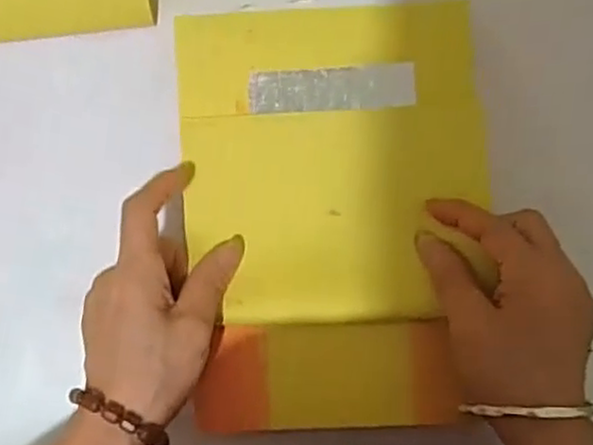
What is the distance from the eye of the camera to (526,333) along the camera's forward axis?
0.34 m

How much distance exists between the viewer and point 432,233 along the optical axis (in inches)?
14.92

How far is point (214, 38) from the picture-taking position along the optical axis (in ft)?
1.30

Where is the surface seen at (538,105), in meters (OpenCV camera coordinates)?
(0.141, -0.068, 0.433)

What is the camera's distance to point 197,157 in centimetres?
39.1

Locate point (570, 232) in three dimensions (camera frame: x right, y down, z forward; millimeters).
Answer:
(157, 6, 429)

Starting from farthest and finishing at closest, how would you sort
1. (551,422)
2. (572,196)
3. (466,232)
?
(572,196) > (466,232) > (551,422)

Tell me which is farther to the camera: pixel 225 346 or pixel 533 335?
pixel 225 346

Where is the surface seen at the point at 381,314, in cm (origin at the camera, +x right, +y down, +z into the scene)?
(4.3, 4.7, 37.5)

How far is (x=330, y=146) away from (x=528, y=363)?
0.488 ft

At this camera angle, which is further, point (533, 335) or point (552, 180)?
point (552, 180)

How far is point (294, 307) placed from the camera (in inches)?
14.95

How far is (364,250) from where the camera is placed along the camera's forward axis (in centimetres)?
38.4

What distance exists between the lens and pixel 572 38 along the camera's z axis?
1.407ft

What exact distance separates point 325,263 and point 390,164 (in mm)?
64

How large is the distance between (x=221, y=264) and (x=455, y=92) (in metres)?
0.16

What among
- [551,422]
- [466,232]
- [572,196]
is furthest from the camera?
[572,196]

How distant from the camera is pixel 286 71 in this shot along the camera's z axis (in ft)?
1.31

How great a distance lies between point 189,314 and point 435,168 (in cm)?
15.1

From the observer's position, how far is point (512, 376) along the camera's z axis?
33.4cm

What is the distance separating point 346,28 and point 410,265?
13.6cm

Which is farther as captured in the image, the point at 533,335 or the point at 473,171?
the point at 473,171

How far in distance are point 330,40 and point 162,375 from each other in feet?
0.67
